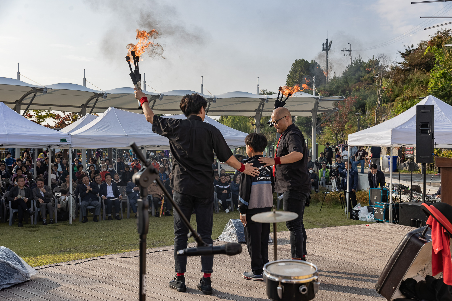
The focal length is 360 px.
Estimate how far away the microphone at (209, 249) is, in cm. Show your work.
Edge pixels: (177, 250), (241, 250)
True span across the line of sight ~ 37.4 cm
Span in the image = 241 - 177 = 64 px
Depth = focal length * true span / span in the image = 360 * 37.4 / 64 = 210.4 cm
